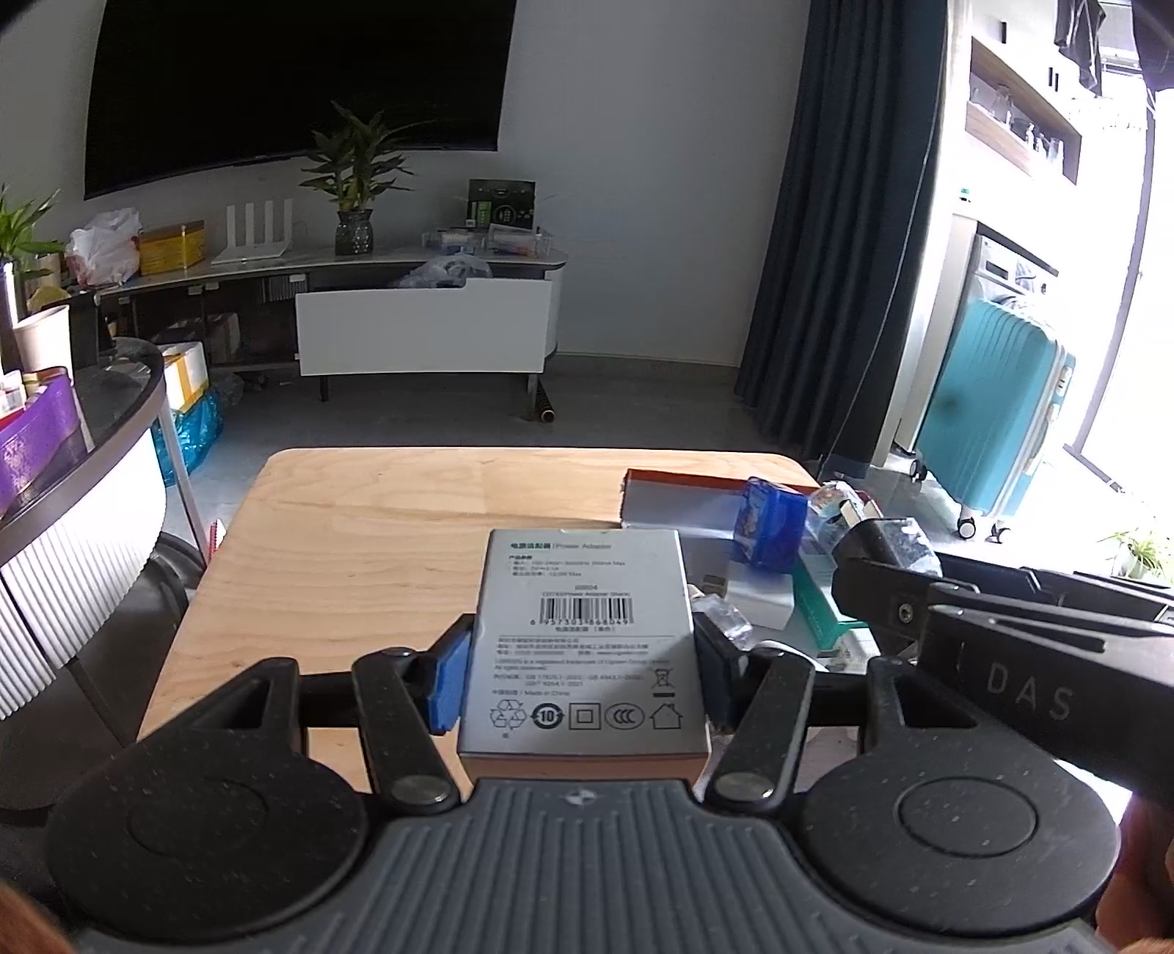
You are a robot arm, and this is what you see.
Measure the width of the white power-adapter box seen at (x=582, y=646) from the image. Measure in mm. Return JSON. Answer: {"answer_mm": 54}
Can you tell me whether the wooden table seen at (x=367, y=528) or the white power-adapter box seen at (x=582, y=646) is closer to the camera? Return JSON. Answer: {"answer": "white power-adapter box"}
